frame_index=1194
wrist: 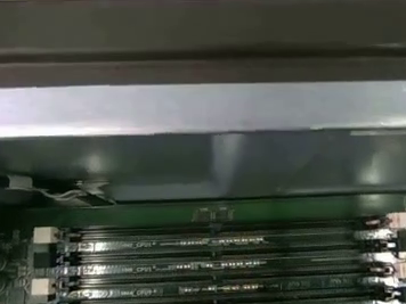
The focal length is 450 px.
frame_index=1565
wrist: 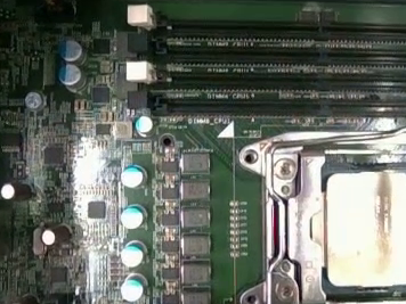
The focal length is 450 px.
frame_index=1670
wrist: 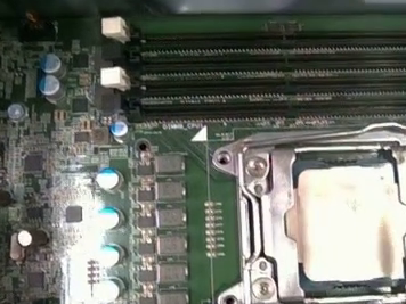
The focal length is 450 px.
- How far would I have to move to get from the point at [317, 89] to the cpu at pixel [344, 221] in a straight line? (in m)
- 0.057 m.
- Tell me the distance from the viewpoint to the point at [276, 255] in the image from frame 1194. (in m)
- 0.200 m.
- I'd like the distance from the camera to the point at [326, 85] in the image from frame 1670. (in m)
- 0.188 m.
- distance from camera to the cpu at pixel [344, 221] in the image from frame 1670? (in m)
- 0.171 m.
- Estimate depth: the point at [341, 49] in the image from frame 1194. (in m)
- 0.060 m.
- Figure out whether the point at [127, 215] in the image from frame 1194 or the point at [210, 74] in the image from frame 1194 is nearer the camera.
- The point at [210, 74] in the image from frame 1194.
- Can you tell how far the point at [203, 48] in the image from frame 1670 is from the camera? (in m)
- 0.192 m.
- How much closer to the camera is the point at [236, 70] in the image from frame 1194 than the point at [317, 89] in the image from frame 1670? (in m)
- 0.128 m.
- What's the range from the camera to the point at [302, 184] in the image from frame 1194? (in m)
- 0.183 m.
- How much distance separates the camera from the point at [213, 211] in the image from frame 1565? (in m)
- 0.177 m.
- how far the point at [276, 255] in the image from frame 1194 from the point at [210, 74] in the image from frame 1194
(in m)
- 0.154 m.
